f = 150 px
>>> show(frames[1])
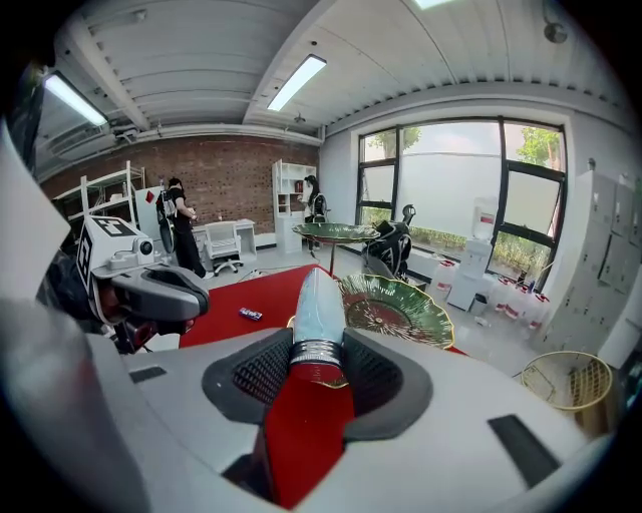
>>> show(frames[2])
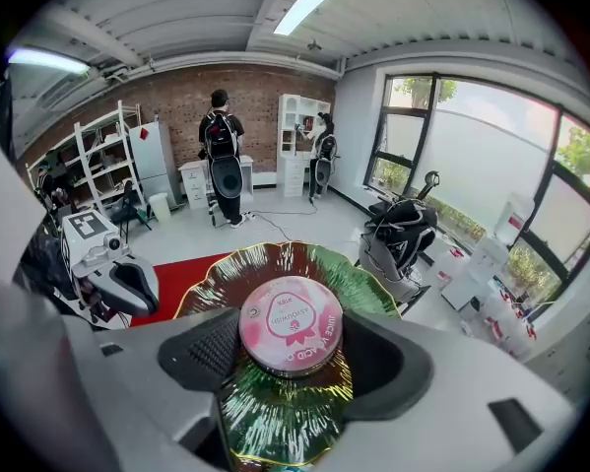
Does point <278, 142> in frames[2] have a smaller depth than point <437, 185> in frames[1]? no
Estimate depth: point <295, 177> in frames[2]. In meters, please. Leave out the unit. 2.79
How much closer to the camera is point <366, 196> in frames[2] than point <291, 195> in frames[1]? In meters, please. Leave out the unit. 0.82
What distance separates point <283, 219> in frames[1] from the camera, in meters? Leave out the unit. 2.97
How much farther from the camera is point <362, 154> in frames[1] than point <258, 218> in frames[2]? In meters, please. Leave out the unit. 0.66
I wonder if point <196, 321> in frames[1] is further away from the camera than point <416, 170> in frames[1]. no
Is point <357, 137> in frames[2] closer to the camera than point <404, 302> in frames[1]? no
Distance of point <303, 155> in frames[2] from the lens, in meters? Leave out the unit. 3.02
